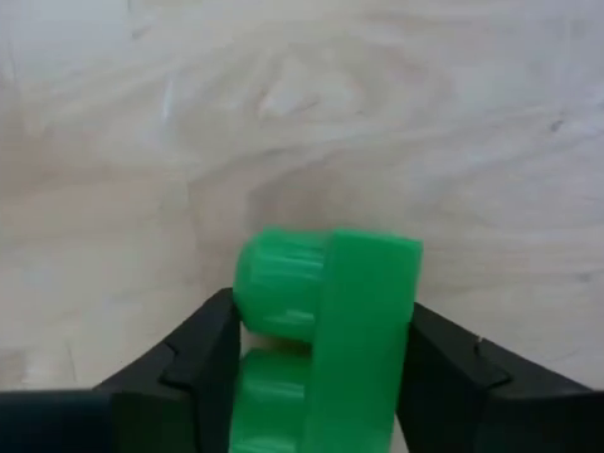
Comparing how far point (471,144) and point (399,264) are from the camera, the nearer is point (399,264).
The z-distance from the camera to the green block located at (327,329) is 4 inches.
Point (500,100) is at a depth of 5 inches.
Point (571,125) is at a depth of 5 inches.
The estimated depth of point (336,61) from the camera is 5 inches.
